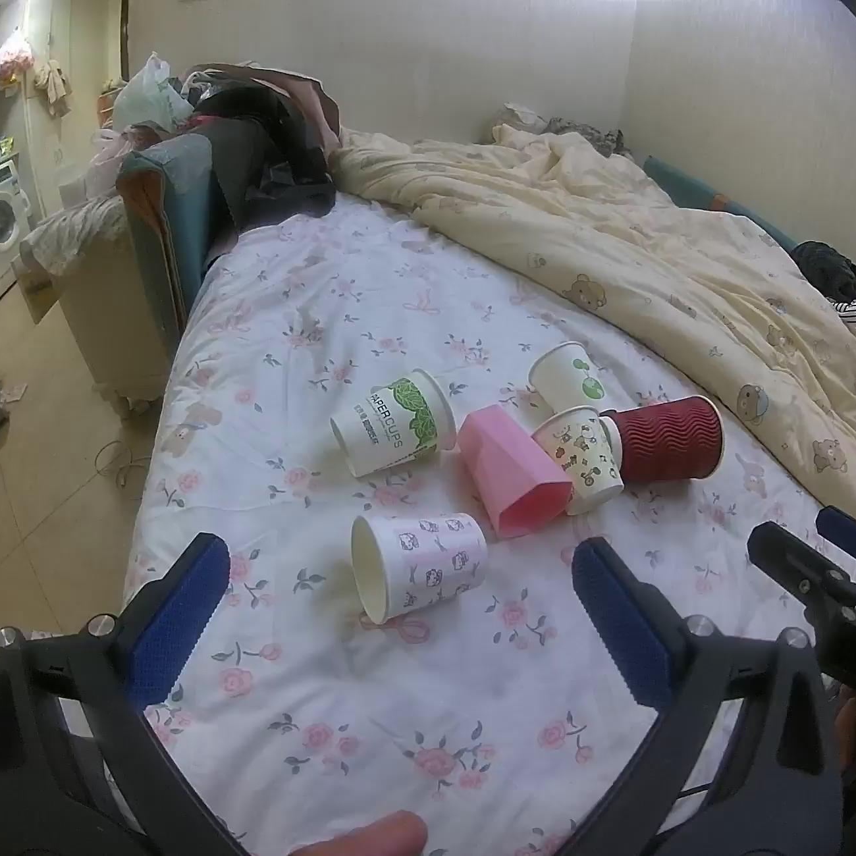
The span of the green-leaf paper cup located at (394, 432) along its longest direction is 86 millimeters.
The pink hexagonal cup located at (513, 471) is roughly 59 millimeters across.
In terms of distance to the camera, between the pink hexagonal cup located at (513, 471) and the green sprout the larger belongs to the green sprout.
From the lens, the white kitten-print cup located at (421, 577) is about 216 millimeters away.
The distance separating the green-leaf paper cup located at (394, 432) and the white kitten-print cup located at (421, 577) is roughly 115 millimeters.
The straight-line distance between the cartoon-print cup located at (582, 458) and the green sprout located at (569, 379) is 103 millimeters.
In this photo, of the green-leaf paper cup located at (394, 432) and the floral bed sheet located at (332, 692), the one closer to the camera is the floral bed sheet.
